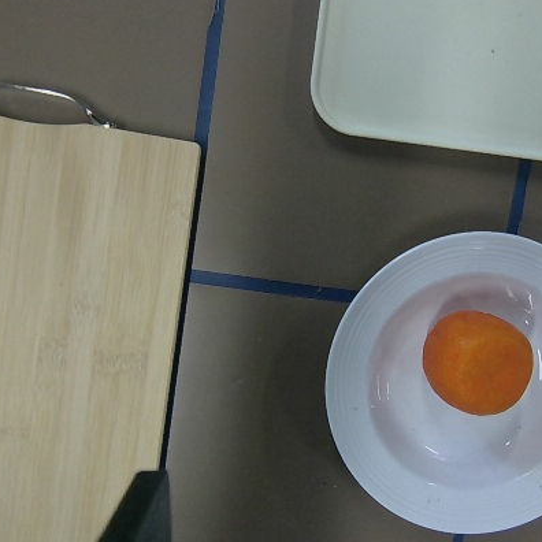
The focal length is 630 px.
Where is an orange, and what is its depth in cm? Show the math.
Position in the image: (478, 360)
Edge pixels: (427, 337), (526, 386)
Size in pixels = √((526 - 427)² + (386 - 337)²) = 110 px
True size ≈ 7.3 cm
Distance from the camera = focal length × true size / size in pixels = 630 × 7.3 / 110 = 41.8 cm
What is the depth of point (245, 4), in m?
0.456
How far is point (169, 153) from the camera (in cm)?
45.8
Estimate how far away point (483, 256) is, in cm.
45.5
